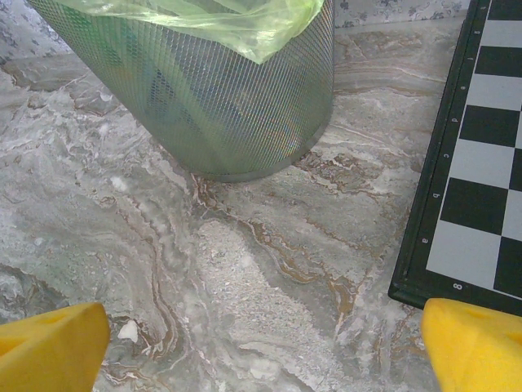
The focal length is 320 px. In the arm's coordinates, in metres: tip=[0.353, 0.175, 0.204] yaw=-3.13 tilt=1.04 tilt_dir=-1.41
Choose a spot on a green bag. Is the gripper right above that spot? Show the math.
Green bag: at (253, 28)
Going straight down, the gripper lands at: (325, 368)
Offset right in the picture ≈ -0.004 m
Offset up in the picture ≈ 0.162 m
Picture right, in the arm's axes = (cos(yaw), sin(yaw)) = (cos(-3.13), sin(-3.13)) = (-1.000, -0.012)
Picture up, in the arm's axes = (-sin(yaw), cos(yaw)) = (0.012, -1.000)
Move = offset right × picture right + offset up × picture up = -0.004 × (-1.000, -0.012) + 0.162 × (0.012, -1.000) = (0.006, -0.162) m
Target = tip + move = (0.353, 0.175) + (0.006, -0.162) = (0.359, 0.013) m
Length of the move = √(0.006² + (-0.162)²) = 0.162 m
Lined up (within 0.02 m)? 0.162 ≥ 0.02, so no
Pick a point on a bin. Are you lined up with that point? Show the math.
Bin: at (234, 118)
Going straight down, the gripper lands at: (325, 368)
Offset right in the picture ≈ -0.043 m
Offset up in the picture ≈ 0.178 m
Picture right, in the arm's axes = (cos(yaw), sin(yaw)) = (cos(-3.13), sin(-3.13)) = (-1.000, -0.012)
Picture up, in the arm's axes = (-sin(yaw), cos(yaw)) = (0.012, -1.000)
Move = offset right × picture right + offset up × picture up = -0.043 × (-1.000, -0.012) + 0.178 × (0.012, -1.000) = (0.045, -0.177) m
Target = tip + move = (0.353, 0.175) + (0.045, -0.177) = (0.398, -0.002) m
Length of the move = √(0.045² + (-0.177)²) = 0.183 m
Lined up (within 0.02 m)? 0.183 ≥ 0.02, so no
